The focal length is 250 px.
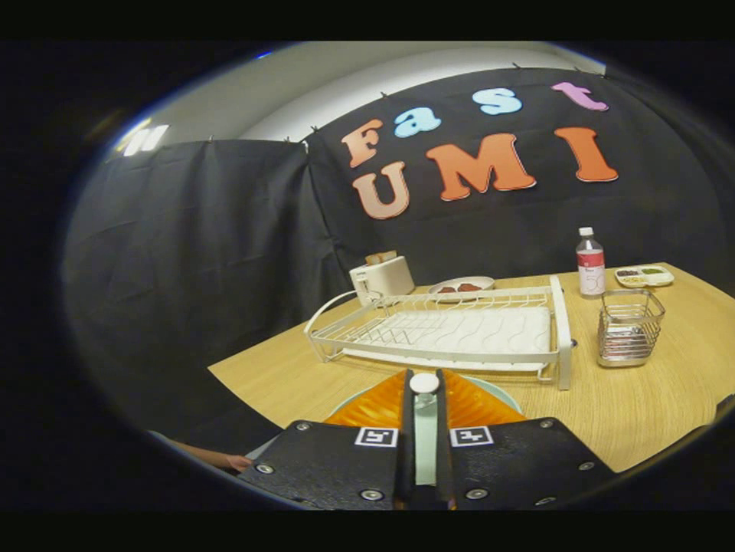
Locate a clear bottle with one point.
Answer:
(591, 265)

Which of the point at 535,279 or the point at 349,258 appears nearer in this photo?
the point at 535,279

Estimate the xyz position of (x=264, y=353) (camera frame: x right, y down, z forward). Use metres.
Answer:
(-0.316, 0.251, 0.671)

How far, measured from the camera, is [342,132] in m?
1.034

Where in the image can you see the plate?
(504, 392)

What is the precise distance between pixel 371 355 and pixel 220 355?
2.680 ft

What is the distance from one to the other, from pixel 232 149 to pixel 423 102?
0.925 metres

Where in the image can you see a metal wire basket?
[628,327]

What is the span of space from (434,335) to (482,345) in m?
0.119

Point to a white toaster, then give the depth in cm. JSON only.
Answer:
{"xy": [381, 277], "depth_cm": 73.1}

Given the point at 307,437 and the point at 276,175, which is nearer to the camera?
the point at 307,437

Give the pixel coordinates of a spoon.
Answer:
[424,381]

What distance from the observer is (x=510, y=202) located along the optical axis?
688 mm

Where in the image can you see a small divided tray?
(645, 276)

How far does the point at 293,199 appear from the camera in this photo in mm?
1169

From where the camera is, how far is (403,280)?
823 millimetres

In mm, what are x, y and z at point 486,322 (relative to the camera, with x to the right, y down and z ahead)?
(226, 103, 436)

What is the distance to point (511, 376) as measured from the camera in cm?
27.2

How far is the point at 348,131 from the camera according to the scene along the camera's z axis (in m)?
1.010

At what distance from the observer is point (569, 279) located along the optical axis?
1.703 feet

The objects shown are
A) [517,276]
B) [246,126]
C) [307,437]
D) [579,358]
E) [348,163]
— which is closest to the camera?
[307,437]

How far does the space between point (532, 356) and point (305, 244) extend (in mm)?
1122

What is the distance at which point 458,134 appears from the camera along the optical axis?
71.4 centimetres
